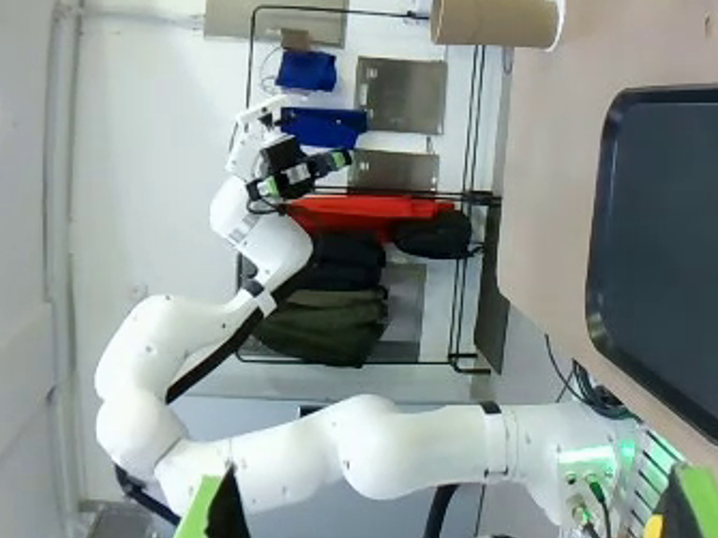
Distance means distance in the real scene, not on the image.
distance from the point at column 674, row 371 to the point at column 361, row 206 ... 3.54 m
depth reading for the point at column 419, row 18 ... 4.21 m
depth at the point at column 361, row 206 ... 4.12 m
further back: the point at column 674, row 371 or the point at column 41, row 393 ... the point at column 41, row 393
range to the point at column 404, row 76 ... 4.28 m
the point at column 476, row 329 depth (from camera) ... 4.49 m
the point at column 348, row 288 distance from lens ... 4.19 m
